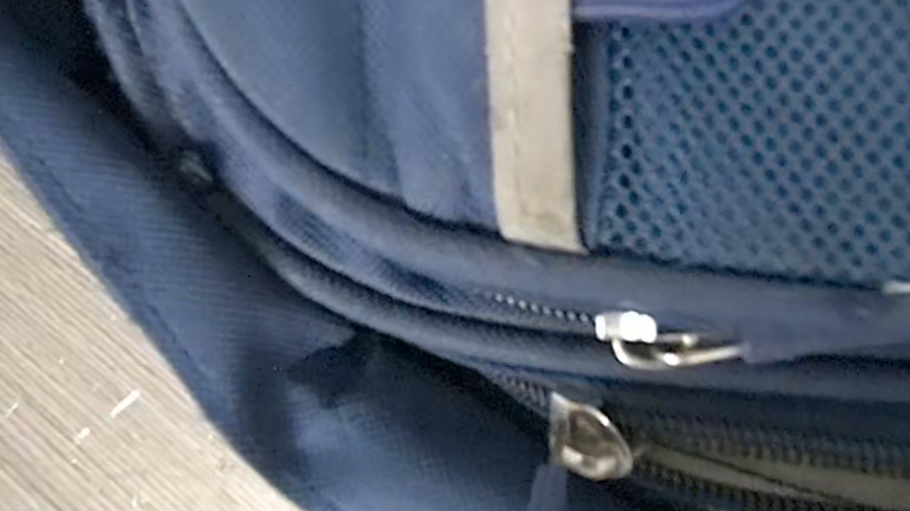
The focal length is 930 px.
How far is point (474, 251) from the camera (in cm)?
12.1
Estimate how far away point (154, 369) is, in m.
0.24
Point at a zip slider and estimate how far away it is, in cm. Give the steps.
Position in the image: (626, 330)
Endpoints: (595, 327), (711, 363)
Apparent size = sqrt((711 - 595)^2 + (363 - 327)^2) = 121 px
Real size: about 1.6 cm
Distance from the camera = focal length * real size / apparent size = 930 * 1.6 / 121 = 12.3 cm
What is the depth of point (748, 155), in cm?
10.8
